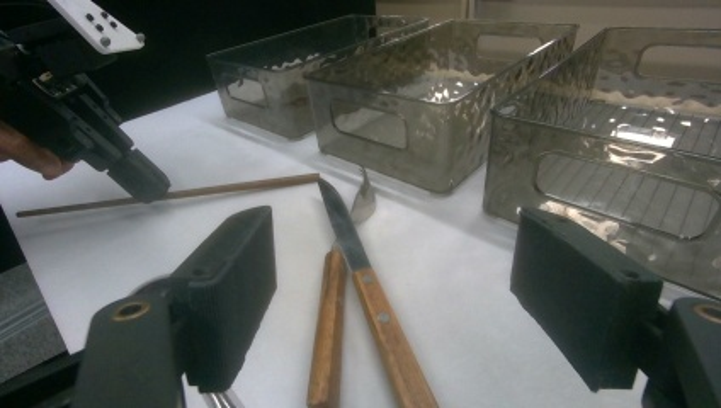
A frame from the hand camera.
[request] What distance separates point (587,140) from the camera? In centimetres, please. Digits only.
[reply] 19.2
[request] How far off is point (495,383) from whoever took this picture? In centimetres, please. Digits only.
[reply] 16.9
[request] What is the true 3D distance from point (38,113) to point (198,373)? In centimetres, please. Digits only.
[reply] 26.6
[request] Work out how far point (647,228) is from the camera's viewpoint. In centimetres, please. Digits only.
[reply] 19.4
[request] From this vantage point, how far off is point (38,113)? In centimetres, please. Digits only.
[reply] 24.0
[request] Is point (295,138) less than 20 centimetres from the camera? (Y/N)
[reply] N.
